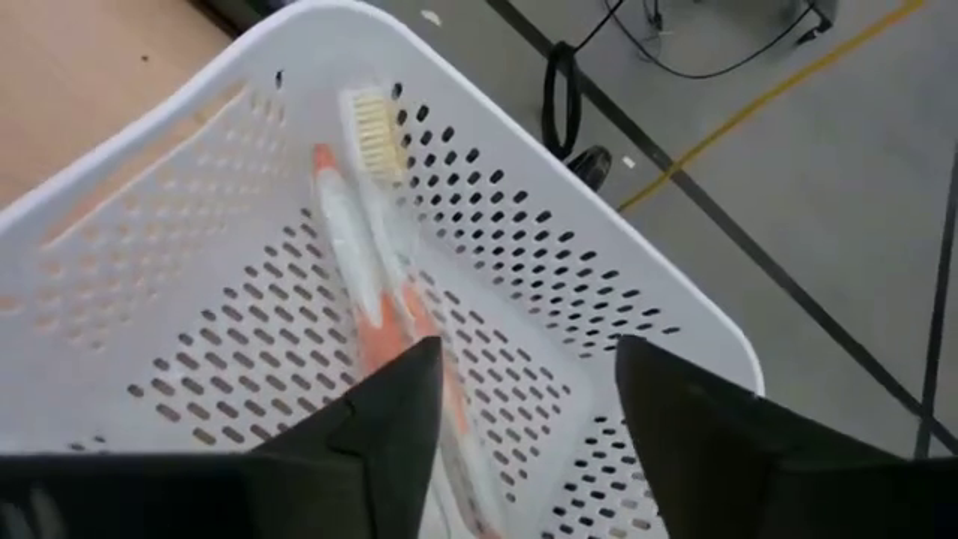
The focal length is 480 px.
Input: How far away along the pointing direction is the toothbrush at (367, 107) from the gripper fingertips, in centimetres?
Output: Ignoring sideways offset, the toothbrush at (367, 107) is ahead of the fingertips along the gripper's pointing direction by 6.4 cm.
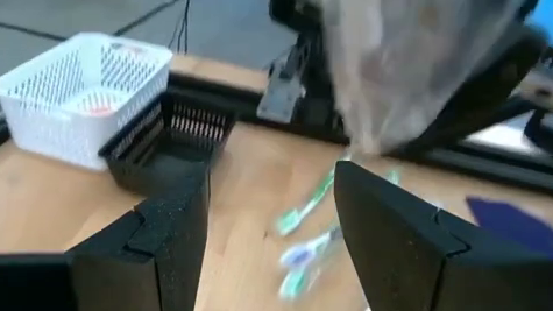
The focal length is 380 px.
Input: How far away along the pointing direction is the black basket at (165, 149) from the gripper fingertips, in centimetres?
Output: Ignoring sideways offset, the black basket at (165, 149) is ahead of the fingertips along the gripper's pointing direction by 33.8 cm.
